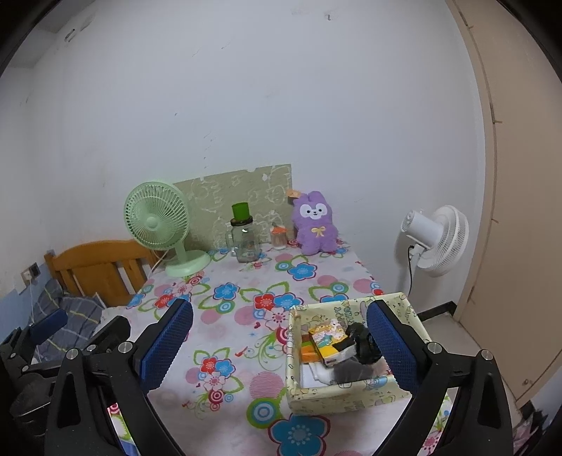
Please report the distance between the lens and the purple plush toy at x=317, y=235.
About 67.2 cm.
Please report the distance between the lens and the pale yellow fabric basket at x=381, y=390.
About 19.1 cm.
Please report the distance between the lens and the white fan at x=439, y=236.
About 63.8 cm.
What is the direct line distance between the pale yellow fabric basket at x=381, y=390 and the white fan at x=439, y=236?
About 67.7 cm, straight-line.
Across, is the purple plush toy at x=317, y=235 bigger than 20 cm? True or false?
False
